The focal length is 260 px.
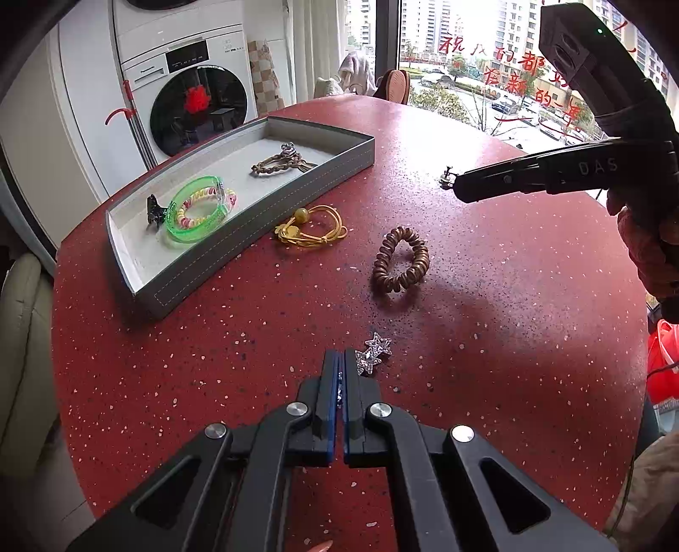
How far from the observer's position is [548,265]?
0.654 ft

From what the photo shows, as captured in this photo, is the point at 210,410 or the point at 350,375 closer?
the point at 350,375

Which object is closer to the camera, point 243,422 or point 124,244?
point 243,422

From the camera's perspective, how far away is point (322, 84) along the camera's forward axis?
0.797 meters

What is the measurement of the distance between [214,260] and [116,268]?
0.152 m

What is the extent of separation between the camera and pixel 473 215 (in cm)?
23.9

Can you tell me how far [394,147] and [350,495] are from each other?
1.276 ft

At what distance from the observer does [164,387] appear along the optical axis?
14.2cm

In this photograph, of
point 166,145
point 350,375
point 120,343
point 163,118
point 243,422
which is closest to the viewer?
point 350,375

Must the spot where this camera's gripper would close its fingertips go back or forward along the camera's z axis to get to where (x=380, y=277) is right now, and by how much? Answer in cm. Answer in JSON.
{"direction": "forward", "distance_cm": 5.0}

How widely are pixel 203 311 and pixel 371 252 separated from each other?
140 mm

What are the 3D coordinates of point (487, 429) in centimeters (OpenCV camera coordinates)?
(8.8, 8.4, 12.5)

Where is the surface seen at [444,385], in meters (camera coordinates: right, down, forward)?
(0.062, 0.058, 0.144)

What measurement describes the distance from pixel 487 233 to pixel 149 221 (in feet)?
1.212

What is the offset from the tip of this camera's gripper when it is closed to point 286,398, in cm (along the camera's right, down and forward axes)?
(-3.3, 2.9, 1.2)

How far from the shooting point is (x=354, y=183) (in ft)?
0.884

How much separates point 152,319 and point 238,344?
0.088 meters

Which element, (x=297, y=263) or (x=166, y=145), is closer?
(x=297, y=263)

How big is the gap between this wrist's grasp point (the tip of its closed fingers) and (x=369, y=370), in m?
0.030

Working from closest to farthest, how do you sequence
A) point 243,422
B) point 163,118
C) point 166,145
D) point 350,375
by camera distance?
point 350,375
point 243,422
point 163,118
point 166,145

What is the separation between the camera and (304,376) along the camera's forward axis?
0.151 metres

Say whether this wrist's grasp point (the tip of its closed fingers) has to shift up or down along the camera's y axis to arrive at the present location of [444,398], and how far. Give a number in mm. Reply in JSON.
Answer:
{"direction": "down", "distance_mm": 30}

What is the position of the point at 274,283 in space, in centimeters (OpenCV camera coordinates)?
(-5.0, -0.5, 19.1)

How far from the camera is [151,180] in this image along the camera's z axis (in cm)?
26.0

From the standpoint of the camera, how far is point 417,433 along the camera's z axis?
66mm

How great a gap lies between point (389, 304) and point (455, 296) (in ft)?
0.169

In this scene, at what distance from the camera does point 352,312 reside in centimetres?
17.6
